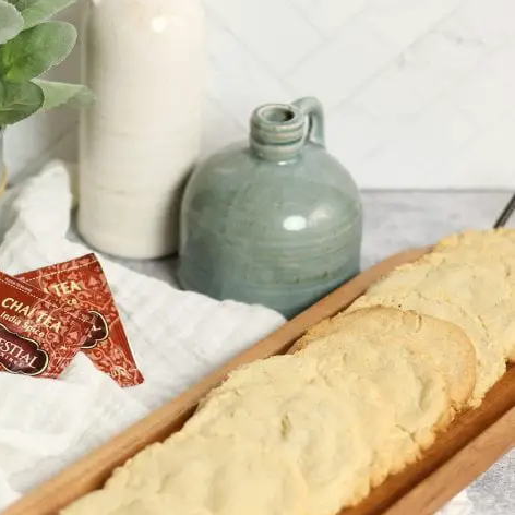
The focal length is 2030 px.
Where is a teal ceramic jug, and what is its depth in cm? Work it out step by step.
Location: (273, 216)
Opposite edges: (239, 300), (315, 99)
Span in pixels = √((315 − 239)² + (300 − 99)²) = 215 px
True span ≈ 12.6 cm
Distance = focal length × true span ÷ span in pixels = 2030 × 12.6 ÷ 215 = 119.0 cm
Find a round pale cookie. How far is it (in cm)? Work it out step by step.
Location: (291, 428)
Opposite edges: (225, 381), (363, 477)
Span in pixels = √((363 − 225)² + (477 − 381)²) = 168 px
True span ≈ 8.6 cm
Distance = focal length × true span ÷ span in pixels = 2030 × 8.6 ÷ 168 = 103.9 cm
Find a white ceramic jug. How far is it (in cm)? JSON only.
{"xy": [139, 99], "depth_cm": 122.3}
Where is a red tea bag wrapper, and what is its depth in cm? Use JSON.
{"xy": [15, 330], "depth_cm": 114.3}
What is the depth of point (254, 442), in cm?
102.5
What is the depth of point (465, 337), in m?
1.10
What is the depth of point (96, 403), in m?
1.11
